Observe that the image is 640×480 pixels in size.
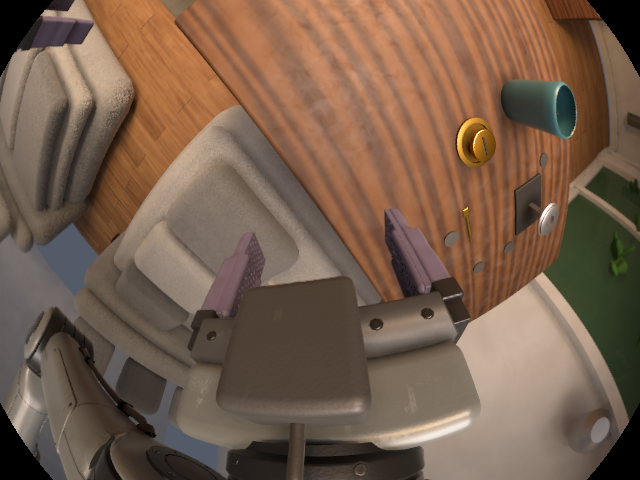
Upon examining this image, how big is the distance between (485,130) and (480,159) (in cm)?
6.7

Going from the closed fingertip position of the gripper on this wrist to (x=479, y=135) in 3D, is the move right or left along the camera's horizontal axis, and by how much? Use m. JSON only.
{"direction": "right", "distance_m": 0.332}

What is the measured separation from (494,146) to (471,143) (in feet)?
0.226

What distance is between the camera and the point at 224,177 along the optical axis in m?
0.597

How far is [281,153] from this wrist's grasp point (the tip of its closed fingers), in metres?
0.295

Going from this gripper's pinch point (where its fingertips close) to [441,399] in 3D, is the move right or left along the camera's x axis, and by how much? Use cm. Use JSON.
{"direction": "right", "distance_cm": 3.1}

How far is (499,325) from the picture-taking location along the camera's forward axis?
1137mm

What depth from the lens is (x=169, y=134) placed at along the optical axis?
98.2 cm

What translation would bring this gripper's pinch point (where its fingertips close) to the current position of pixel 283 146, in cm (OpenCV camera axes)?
(-7.0, -17.6, 22.5)

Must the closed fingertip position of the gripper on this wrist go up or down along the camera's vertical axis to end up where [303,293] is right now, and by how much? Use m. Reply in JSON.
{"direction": "down", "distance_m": 0.016}

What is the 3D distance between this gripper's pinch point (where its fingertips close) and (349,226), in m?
0.335

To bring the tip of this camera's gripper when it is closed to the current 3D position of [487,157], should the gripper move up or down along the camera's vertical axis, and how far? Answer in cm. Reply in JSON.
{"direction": "up", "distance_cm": 17.9}

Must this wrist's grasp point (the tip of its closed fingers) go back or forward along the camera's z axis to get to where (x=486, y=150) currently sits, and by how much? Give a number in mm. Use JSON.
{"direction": "forward", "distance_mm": 183}

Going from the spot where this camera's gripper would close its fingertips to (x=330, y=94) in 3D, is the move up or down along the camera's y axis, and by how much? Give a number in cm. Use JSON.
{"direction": "up", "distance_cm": 26.1}

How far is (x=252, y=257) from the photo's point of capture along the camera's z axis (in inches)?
5.70

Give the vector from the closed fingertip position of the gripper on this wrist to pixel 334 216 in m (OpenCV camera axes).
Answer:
(0.031, -0.049, 0.312)

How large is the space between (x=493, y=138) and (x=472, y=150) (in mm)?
69

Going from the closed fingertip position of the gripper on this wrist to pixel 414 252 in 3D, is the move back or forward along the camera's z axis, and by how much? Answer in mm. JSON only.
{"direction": "back", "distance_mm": 55}

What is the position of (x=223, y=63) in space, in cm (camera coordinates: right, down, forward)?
(-18.0, -33.0, 28.0)

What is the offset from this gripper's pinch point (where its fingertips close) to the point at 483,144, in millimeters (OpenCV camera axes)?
(348, -201, 179)
